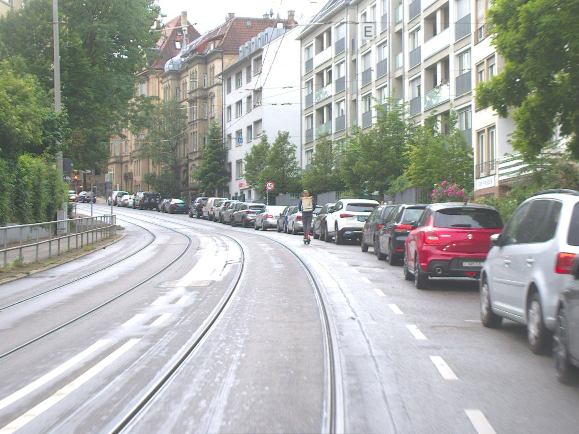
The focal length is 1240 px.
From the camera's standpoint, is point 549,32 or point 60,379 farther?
point 549,32

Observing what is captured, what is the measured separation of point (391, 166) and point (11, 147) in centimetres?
2797

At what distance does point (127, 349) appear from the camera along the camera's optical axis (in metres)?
12.6

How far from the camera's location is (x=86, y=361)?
467 inches

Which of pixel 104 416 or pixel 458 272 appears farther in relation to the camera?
pixel 458 272

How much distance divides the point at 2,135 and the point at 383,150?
28312 millimetres

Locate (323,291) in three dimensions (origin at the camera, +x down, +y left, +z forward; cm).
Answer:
(120, -56, 2023)

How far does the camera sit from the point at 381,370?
10.8 m

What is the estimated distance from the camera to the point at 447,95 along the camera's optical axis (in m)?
66.1

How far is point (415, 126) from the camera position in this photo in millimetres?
64419

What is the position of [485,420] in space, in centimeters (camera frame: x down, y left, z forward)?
(141, -136, 864)

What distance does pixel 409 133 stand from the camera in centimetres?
6469

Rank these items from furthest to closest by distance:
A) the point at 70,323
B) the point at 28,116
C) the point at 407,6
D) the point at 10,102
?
the point at 407,6, the point at 28,116, the point at 10,102, the point at 70,323

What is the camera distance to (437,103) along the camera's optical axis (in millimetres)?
69209

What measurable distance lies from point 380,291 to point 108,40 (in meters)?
62.0

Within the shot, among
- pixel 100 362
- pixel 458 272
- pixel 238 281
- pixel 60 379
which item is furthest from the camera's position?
pixel 238 281

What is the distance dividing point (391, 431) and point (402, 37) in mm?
69788

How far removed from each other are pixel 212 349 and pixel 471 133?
4649cm

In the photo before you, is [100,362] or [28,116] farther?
[28,116]

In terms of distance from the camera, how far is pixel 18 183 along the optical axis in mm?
37330

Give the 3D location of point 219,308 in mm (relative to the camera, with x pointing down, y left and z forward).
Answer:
(1286, 992, 17529)

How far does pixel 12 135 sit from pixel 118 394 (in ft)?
102

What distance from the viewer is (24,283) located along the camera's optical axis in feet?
75.7
